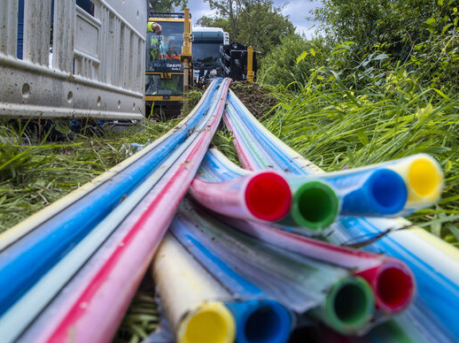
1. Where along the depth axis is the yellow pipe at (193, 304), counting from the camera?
Approx. 12.5 cm.
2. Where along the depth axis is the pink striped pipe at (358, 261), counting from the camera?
Approx. 14.2 cm.
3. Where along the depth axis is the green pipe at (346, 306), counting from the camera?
Approx. 14.0 cm.
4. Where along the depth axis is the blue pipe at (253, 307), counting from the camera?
Approx. 12.8 cm.
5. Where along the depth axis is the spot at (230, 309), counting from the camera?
Approx. 12.5 cm.
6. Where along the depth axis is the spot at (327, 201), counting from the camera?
Approx. 14.6 cm.
